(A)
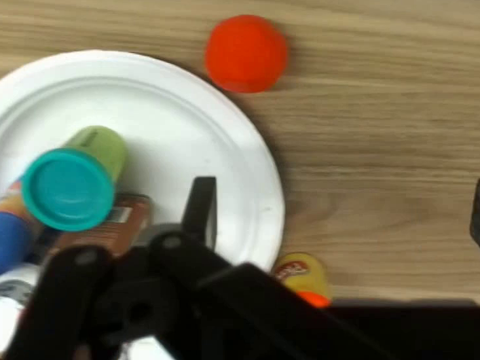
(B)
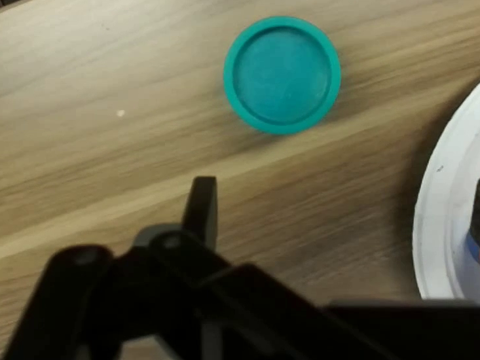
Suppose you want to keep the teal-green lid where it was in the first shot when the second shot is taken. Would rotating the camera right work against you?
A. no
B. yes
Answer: A
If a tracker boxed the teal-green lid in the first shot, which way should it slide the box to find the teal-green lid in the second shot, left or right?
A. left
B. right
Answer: B
